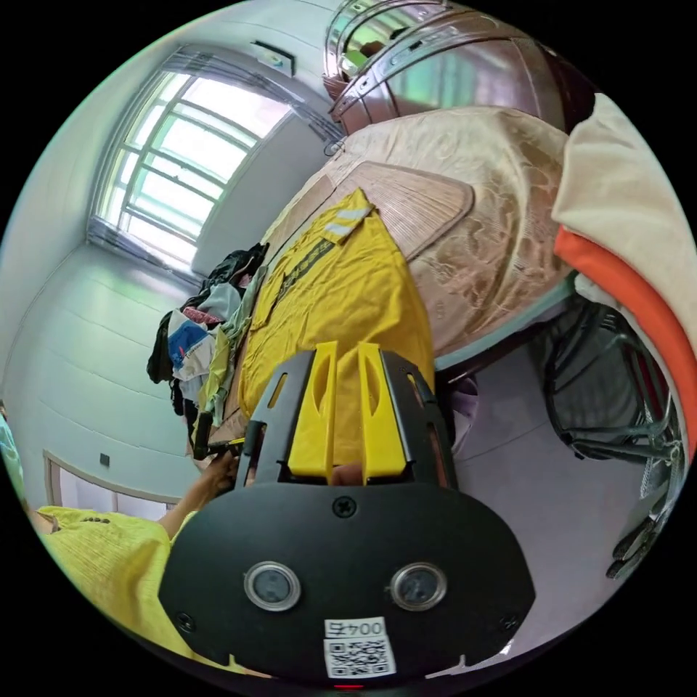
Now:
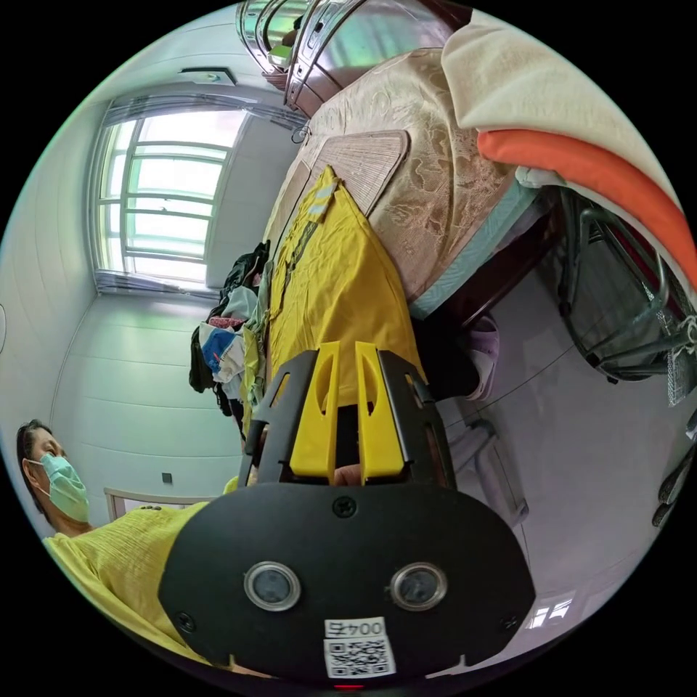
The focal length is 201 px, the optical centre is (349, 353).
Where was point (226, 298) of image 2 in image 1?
[207, 290]
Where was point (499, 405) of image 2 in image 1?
[467, 464]
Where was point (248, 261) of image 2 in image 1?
[241, 259]
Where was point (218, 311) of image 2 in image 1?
[195, 301]
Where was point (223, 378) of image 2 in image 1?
[183, 376]
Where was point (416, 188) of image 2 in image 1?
[469, 253]
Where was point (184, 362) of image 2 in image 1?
[145, 343]
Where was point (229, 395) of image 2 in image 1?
[185, 394]
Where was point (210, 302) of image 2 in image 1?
[189, 287]
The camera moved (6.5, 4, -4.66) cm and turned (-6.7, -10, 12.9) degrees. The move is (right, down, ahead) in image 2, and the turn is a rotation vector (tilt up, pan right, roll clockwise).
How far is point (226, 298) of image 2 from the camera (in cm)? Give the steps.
Same point in image 1: (207, 290)
Lens distortion: too large to triangulate
Depth: about 118.9 cm
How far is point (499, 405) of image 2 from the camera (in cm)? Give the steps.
Same point in image 1: (467, 464)
Lens distortion: too large to triangulate
Depth: about 57.2 cm
